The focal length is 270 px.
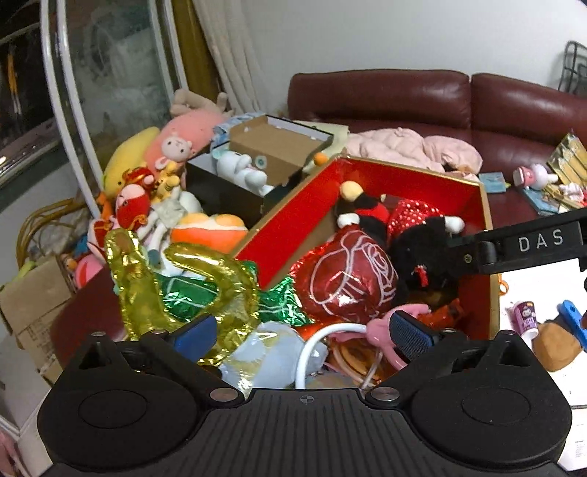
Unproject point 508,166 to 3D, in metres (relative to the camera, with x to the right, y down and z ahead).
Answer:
(0.834, -0.340, 0.848)

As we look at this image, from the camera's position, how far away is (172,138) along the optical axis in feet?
3.12

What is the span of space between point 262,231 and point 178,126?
97.8 centimetres

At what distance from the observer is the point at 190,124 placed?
3.420 feet

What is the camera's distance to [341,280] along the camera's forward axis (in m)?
0.29

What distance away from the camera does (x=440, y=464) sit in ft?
0.12

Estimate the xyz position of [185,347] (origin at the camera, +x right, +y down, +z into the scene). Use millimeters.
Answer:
(-50, 41, 102)

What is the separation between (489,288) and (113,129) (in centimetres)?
167.5

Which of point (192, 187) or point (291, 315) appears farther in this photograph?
point (192, 187)

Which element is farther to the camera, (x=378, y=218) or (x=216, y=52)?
(x=216, y=52)

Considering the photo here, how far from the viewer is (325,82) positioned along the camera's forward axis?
117.6 cm

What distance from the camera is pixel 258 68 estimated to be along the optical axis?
134.6cm

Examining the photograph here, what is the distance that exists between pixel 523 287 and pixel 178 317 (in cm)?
61.9

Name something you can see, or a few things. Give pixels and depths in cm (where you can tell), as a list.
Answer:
- maroon sofa [404, 95]: 100.7 cm
- red rose foil balloon [345, 283]: 29.1 cm
- red-lined cardboard box [478, 301]: 23.5 cm
- gold foil balloon [139, 290]: 20.9 cm
- small purple bottle [527, 319]: 34.6 cm
- brown plush [558, 345]

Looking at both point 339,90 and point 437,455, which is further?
point 339,90

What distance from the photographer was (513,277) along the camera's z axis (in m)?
0.47

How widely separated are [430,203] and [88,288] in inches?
39.29

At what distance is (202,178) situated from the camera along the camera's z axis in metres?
0.79
